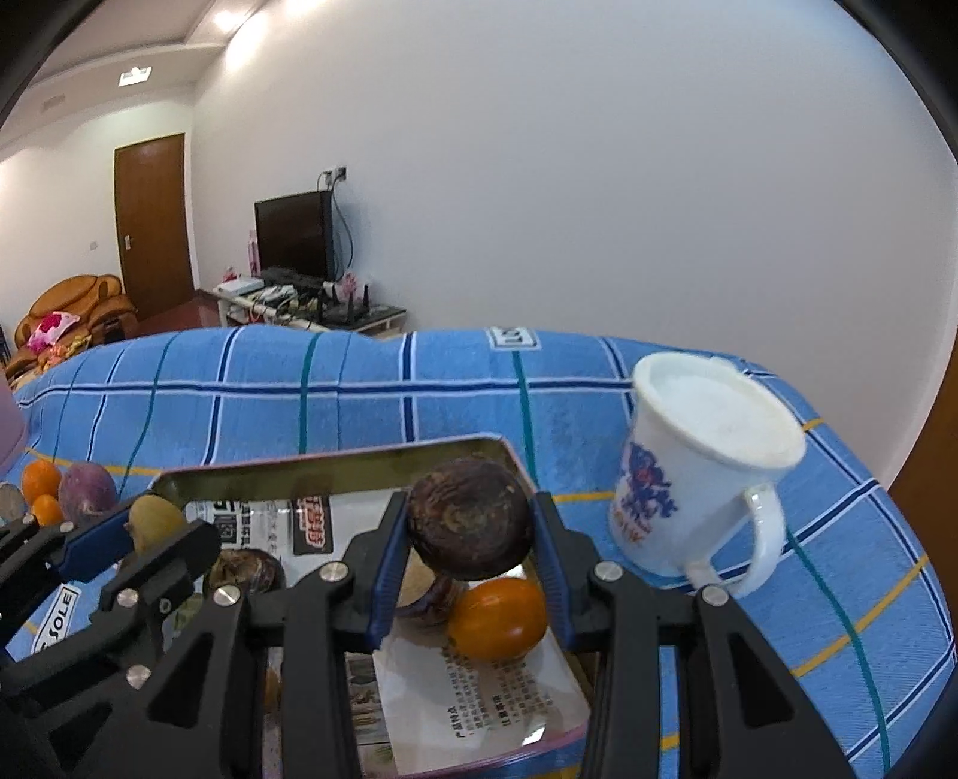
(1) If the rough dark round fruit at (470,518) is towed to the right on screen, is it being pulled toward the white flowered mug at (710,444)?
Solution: yes
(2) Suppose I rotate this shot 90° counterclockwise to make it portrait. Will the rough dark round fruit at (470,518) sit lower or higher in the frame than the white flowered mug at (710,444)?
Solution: lower
